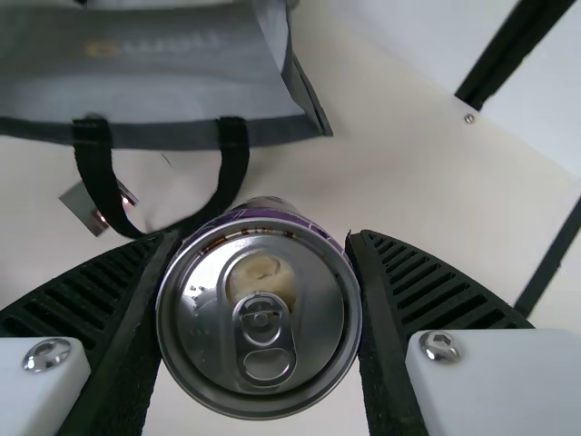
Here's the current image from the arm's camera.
### Please tell me whether the purple drink can at (263, 318) or the spot at pixel (549, 351) is farther from the camera. Tell me briefly.
The purple drink can at (263, 318), it's more distant.

### depth from camera for the spot at pixel (442, 352)
Tell me briefly.
It's about 0.063m away.

### Measured from the camera, is the spot at pixel (28, 120) farther than the spot at pixel (562, 54)? Yes or no?
No.

### What distance is the spot at pixel (554, 292) from the camera at? Tell me briefly.
About 0.387m.

### what is distance of the spot at pixel (556, 226) to the camera
Tell me briefly.
The depth is 0.414m.

### What's the depth to the spot at pixel (108, 232)? Tell me briefly.
Maybe 0.388m.

### Estimate, in the real 3D scene, the distance from the spot at pixel (28, 120) to the spot at pixel (442, 352). Tell me briefly.
Straight line: 0.320m.

